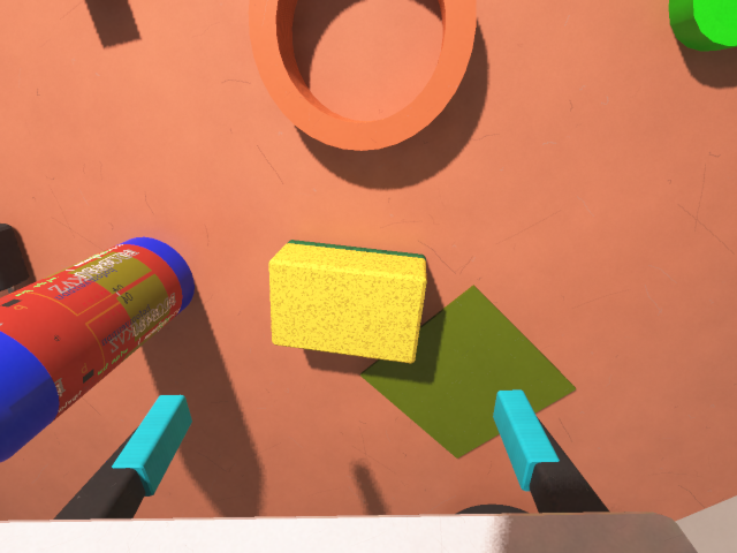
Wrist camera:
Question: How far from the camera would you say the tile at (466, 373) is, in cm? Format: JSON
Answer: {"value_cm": 26.1}

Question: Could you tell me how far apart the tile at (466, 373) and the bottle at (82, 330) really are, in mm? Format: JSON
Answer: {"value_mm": 221}

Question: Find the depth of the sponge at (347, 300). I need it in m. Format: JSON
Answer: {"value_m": 0.211}

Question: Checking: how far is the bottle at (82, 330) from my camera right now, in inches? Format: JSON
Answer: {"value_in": 7.0}

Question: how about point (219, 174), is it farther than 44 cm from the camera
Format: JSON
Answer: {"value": false}

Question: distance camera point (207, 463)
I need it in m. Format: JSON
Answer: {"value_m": 0.336}

